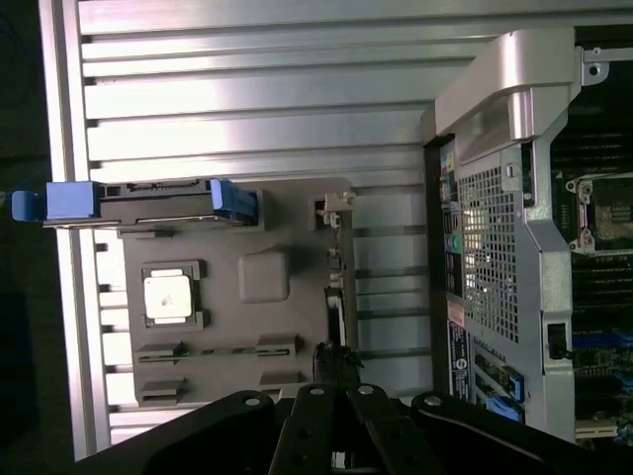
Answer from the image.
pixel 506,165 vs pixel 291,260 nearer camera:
pixel 506,165
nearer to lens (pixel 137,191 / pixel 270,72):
pixel 137,191
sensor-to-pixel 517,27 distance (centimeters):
37
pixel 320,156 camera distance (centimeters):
37
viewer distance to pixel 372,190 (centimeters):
38
